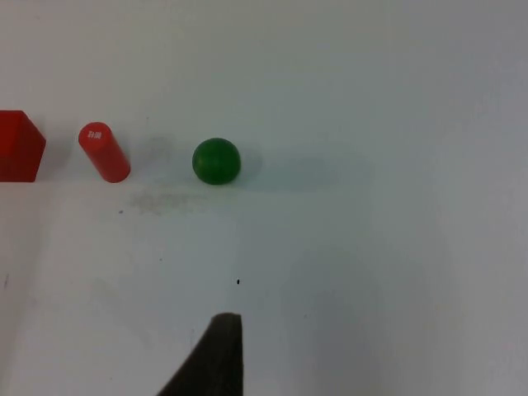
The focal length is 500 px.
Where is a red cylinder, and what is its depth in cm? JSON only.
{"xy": [97, 142], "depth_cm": 43.6}
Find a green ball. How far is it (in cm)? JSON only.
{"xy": [217, 157], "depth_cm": 45.1}
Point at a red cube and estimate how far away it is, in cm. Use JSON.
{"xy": [22, 143], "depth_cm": 47.0}
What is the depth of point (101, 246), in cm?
45.6
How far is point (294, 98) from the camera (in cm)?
52.6
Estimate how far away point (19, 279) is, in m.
0.446
